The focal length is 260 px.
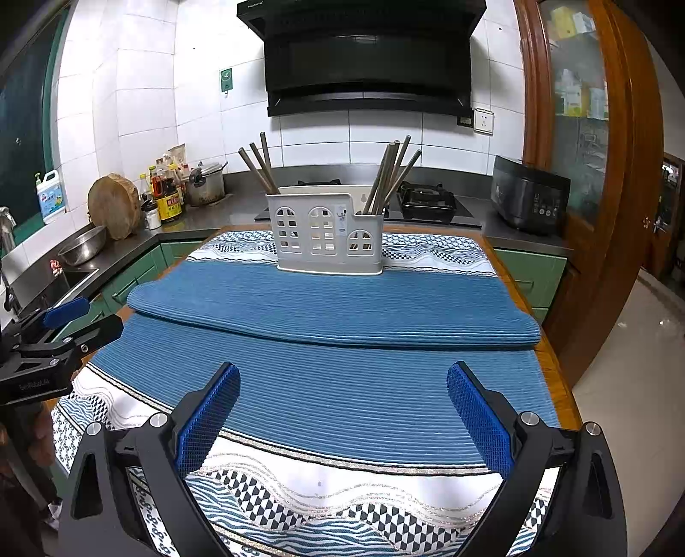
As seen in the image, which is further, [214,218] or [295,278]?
[214,218]

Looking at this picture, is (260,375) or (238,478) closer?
(238,478)

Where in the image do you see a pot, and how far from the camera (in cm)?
(205, 184), 103.8 cm

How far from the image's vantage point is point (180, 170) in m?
1.130

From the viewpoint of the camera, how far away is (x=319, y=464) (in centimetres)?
19.7

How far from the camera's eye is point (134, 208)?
785 millimetres

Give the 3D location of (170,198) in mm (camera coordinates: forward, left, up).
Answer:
(910, 735, 402)

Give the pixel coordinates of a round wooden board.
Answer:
(113,206)

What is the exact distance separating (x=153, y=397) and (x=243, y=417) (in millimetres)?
131

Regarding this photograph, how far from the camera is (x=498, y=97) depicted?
0.790m

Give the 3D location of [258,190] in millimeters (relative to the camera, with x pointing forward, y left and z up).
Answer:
(1215, 418, 509)

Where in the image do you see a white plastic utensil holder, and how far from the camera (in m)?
[327,234], 0.418 m

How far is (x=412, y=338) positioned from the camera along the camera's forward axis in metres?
0.304

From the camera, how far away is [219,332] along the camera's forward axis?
0.349 m

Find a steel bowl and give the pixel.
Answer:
[81,244]

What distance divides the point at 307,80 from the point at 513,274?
3.594ft

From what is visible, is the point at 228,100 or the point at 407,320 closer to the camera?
the point at 407,320

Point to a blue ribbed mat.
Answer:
[334,308]

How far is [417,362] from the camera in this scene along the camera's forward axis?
0.964 ft

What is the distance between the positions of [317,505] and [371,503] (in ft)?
0.148

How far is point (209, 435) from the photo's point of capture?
7.6 cm

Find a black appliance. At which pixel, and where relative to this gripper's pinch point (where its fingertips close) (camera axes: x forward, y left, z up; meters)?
[528, 199], offset (0.519, -0.599, 0.331)

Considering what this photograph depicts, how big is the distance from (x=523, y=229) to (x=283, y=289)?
794mm
